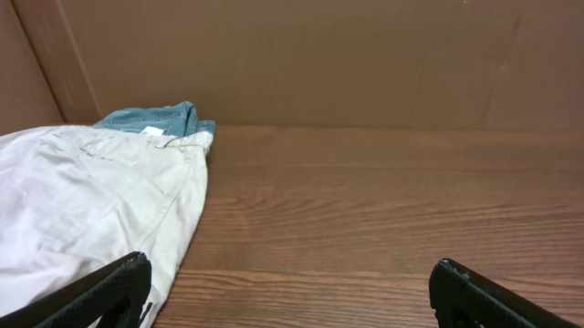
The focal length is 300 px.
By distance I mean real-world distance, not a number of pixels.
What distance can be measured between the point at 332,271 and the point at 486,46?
0.508 metres

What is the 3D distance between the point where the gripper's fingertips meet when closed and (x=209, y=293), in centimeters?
22.0

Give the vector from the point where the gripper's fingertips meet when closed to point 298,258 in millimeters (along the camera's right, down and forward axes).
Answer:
(7, 67, 223)

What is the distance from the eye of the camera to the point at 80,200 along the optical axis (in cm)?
34.0

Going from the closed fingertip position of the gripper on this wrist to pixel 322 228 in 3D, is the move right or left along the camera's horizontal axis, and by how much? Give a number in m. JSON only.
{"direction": "right", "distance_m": 0.036}

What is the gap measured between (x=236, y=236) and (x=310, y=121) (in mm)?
349

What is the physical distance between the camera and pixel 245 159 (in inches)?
20.01

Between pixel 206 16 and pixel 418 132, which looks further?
pixel 418 132

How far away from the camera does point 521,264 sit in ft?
1.022

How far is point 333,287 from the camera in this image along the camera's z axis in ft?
0.941

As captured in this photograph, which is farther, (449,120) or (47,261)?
(449,120)

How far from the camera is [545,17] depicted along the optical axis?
1.667ft

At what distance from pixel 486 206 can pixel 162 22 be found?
61.9cm

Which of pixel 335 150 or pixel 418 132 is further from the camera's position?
pixel 418 132

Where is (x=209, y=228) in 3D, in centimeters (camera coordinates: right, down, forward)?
(-10.2, 7.7, 35.8)

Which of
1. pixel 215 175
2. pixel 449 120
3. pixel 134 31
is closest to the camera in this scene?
pixel 215 175

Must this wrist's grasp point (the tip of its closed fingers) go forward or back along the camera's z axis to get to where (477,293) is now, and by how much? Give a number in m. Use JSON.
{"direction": "back", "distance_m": 0.023}

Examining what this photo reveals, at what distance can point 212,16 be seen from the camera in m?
0.538

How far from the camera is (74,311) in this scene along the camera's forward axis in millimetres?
63

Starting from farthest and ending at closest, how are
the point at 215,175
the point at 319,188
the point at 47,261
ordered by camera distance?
the point at 215,175
the point at 319,188
the point at 47,261

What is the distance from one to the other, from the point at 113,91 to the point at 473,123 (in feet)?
2.495

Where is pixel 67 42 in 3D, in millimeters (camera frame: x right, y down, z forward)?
(-448, -244, 582)

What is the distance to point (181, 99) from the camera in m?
0.625

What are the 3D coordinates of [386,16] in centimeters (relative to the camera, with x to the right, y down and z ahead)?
(16.4, -26.2, 52.0)

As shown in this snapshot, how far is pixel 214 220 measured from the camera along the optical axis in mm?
372

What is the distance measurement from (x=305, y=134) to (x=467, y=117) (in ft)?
1.104

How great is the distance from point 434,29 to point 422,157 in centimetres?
23.0
